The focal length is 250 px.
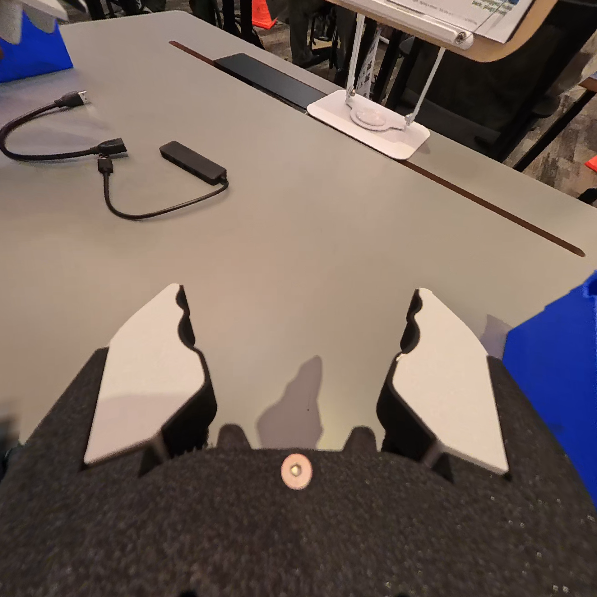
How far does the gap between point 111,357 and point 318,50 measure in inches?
128.57

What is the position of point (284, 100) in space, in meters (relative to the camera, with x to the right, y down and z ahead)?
(-0.029, -0.405, 0.514)

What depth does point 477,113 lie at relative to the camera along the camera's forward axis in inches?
36.10

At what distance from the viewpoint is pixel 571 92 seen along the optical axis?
311.1cm

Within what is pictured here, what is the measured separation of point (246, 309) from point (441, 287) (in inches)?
9.60

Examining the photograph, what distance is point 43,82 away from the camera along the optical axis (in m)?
0.410

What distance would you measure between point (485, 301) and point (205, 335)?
0.335m

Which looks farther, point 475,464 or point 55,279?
point 55,279

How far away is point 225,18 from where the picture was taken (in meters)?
2.006

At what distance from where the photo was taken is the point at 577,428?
0.157 meters

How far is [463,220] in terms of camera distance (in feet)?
1.290

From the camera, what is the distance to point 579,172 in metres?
2.195

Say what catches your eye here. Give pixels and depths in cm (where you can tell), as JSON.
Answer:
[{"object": "blue bin", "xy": [562, 371], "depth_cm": 19.1}, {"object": "hub", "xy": [193, 162], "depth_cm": 35.1}, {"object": "white stand", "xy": [371, 124], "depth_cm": 48.8}, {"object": "plug", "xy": [105, 165], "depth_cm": 32.4}, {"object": "extension cable", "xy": [39, 155]}]

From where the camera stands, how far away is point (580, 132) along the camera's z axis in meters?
2.662

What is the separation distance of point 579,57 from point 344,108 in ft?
2.695

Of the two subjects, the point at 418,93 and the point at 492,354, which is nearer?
the point at 492,354

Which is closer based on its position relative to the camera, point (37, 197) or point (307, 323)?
point (307, 323)

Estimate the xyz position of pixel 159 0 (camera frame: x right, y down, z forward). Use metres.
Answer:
(-1.058, -2.268, 1.904)
